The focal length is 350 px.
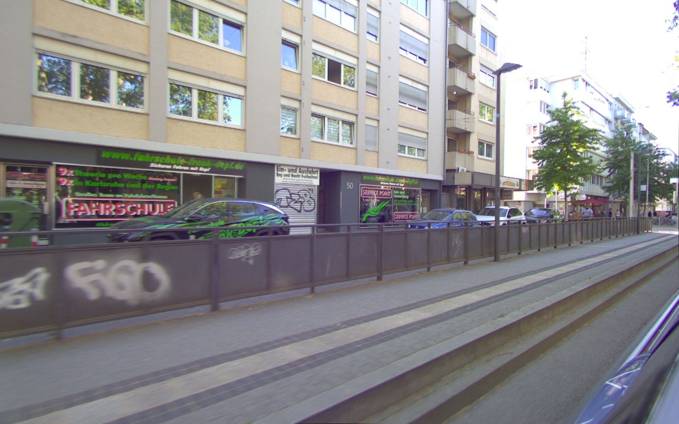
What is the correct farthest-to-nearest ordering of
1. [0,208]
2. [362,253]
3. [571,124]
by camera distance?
1. [571,124]
2. [0,208]
3. [362,253]

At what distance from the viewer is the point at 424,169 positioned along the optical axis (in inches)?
850

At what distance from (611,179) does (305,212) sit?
43444 mm

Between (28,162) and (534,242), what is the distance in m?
14.9

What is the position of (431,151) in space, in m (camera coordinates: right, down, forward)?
(5.99, -3.36, 21.88)

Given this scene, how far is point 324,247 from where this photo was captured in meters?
5.15

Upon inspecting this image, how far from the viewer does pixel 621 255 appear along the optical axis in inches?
345

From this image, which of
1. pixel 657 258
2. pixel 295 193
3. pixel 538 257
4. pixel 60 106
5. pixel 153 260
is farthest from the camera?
pixel 295 193

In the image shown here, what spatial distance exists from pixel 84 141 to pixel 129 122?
143cm

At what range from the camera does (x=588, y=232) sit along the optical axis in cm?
1359

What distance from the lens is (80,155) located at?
10560mm

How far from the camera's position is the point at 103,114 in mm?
10874

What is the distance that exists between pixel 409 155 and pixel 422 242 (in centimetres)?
1466

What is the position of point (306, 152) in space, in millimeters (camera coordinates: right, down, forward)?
(-1288, -2419, 15758)

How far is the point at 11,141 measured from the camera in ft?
31.4

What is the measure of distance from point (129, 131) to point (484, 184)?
23488mm

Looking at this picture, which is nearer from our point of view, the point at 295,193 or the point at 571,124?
the point at 295,193

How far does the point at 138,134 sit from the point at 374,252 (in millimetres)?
9563

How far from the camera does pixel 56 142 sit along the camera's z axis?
10187 millimetres

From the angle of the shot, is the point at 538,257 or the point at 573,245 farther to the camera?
the point at 573,245

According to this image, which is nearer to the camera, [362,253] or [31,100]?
[362,253]

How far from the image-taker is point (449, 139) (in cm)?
2641

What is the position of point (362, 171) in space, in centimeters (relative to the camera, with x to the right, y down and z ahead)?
(142, -184, 1827)
